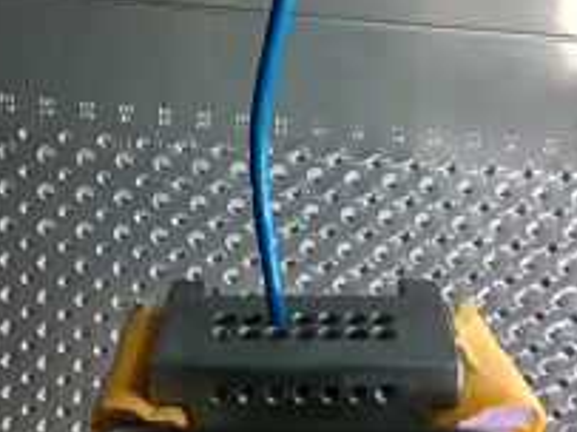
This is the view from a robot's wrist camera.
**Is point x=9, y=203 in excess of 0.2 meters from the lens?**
yes

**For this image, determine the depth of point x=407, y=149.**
0.443 meters

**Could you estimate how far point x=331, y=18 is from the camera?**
0.423 meters

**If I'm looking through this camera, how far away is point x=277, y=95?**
0.434 meters

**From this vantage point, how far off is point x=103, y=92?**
0.434 meters

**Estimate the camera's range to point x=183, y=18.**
0.423 meters

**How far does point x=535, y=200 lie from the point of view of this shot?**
0.452 meters

